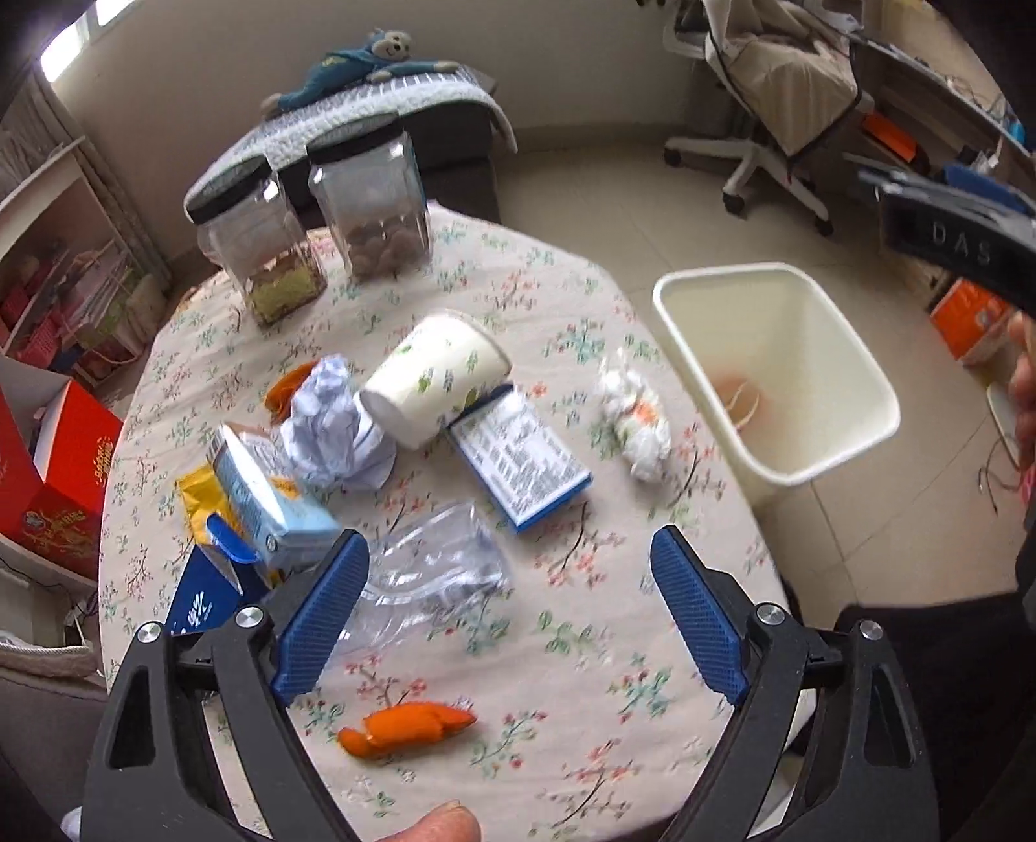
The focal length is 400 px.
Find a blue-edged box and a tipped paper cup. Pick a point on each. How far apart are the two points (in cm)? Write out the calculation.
Blue-edged box: pixel (518, 460), depth ≈ 24.3 cm
Tipped paper cup: pixel (434, 376), depth ≈ 23.6 cm
Gap across the image ≈ 7.2 cm
Depth gap = 24.3 - 23.6 = 0.7 cm
Distance = sqrt(gap across the image^2 + depth gap^2) = sqrt(7.2^2 + 0.7^2) = 7.2 cm
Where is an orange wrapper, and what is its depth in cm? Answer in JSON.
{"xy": [402, 729], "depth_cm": 16.3}
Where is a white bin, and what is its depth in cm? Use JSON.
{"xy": [777, 370], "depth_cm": 42.4}
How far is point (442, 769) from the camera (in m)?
0.17
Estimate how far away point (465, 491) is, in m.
0.26
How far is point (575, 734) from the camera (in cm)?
17.4
